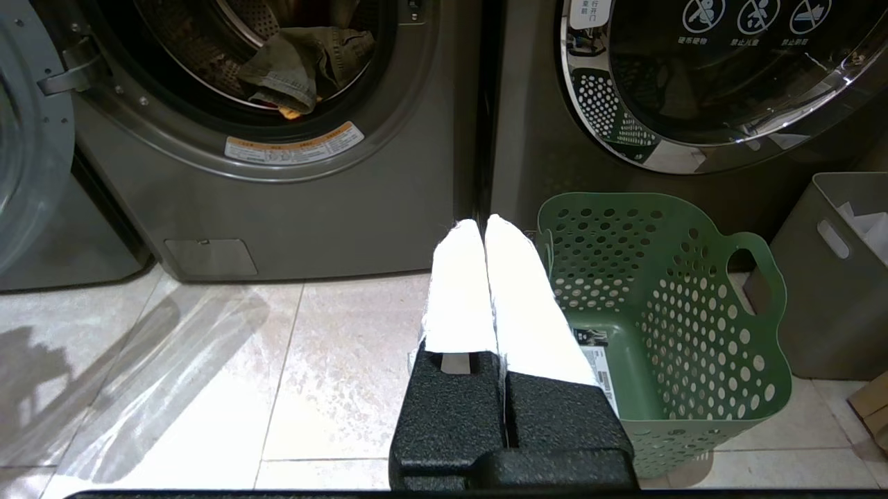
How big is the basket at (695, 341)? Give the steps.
Actual span: about 37.7 cm
Opposite edges: (624, 193), (739, 432)
Span in the image = sqrt((739 - 624)^2 + (432 - 193)^2) = 265 px
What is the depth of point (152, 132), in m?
0.732
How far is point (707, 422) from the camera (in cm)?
48.3
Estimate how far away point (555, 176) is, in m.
0.803
